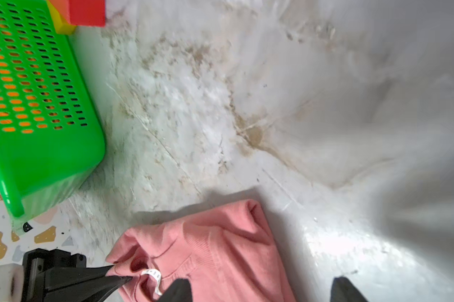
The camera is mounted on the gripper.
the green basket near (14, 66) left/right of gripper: Left.
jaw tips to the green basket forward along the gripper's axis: 0.184 metres.
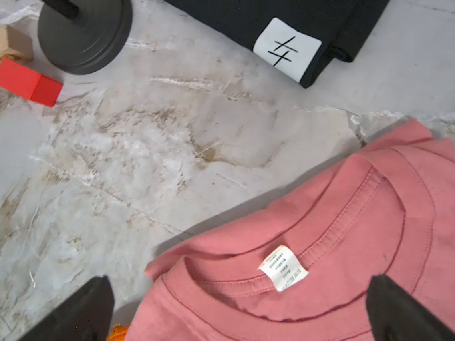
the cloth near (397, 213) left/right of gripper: Right.
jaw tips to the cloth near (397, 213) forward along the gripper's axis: 0.090 metres.
